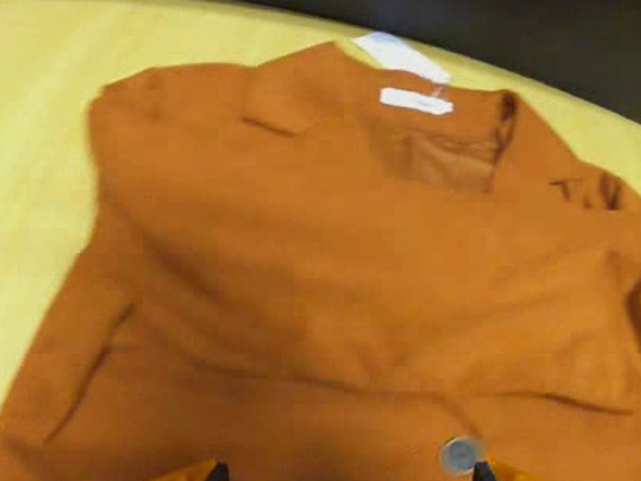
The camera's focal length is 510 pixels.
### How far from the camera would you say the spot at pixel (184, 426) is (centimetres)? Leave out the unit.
20.6

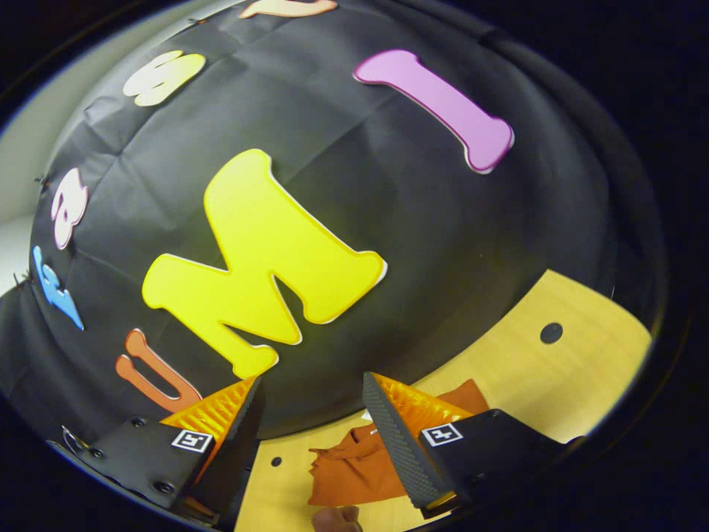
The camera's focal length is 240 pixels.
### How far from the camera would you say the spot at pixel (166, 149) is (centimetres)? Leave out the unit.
26.8

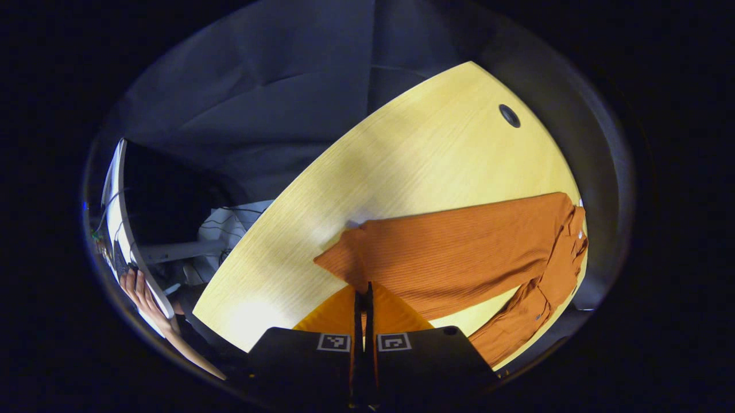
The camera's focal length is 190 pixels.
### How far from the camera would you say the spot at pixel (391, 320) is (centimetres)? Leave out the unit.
8.7

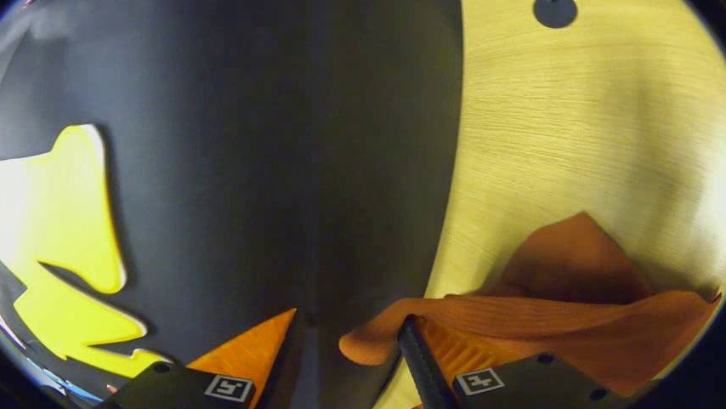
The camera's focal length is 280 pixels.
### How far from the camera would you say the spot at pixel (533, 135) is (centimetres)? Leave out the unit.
23.2

